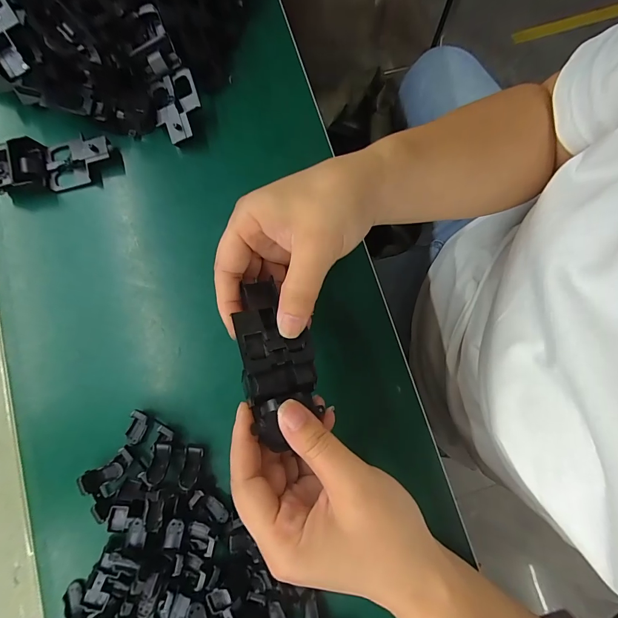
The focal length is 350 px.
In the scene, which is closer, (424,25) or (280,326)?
(280,326)

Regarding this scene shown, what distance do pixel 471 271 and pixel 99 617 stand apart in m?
0.406

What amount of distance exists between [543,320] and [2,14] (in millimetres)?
414

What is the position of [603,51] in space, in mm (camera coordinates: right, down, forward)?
(201, -176, 240)

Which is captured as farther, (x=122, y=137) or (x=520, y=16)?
(x=520, y=16)

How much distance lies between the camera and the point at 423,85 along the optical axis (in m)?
0.590

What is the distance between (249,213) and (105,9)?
0.786ft

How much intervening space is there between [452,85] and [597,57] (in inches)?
15.37

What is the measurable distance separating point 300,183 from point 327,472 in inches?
6.08

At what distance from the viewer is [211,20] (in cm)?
30.8

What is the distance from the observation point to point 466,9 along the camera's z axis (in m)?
1.214

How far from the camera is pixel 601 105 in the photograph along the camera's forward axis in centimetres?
22.7

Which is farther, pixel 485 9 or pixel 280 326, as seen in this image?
pixel 485 9

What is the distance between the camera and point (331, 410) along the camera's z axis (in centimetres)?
22.1

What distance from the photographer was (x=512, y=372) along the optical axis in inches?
9.16

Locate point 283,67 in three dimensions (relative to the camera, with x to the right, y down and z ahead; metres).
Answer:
(-0.023, -0.221, 0.322)

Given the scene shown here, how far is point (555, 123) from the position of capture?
0.264 metres

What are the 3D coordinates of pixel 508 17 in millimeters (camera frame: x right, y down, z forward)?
(703, -1025, 1239)

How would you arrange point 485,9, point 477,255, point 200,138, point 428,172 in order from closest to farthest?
1. point 428,172
2. point 200,138
3. point 477,255
4. point 485,9

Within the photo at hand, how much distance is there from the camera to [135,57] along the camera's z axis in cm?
28.9

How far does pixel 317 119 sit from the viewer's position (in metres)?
0.311

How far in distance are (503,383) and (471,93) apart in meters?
0.531

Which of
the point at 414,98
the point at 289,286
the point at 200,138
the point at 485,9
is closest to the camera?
the point at 289,286
